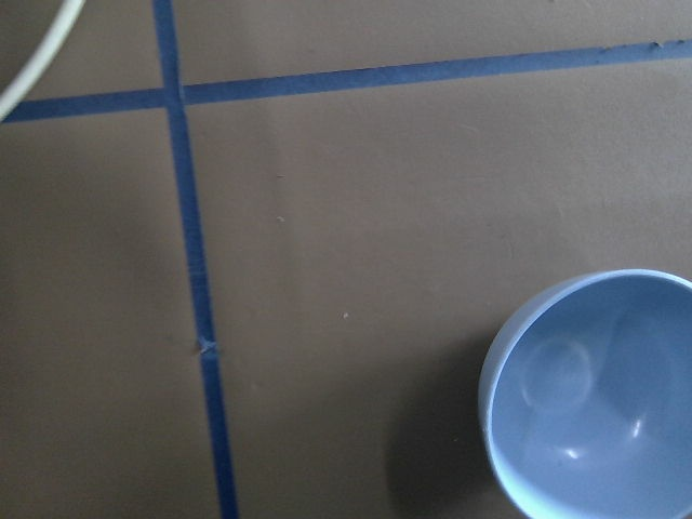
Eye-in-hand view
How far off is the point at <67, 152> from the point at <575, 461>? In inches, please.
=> Approx. 12.3 in
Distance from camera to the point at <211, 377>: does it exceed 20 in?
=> No
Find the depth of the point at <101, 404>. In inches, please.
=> Approx. 10.6 in
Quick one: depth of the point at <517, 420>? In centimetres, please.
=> Approx. 27.4 cm
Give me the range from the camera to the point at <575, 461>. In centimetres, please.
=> Approx. 27.3 cm
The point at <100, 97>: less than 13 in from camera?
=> Yes
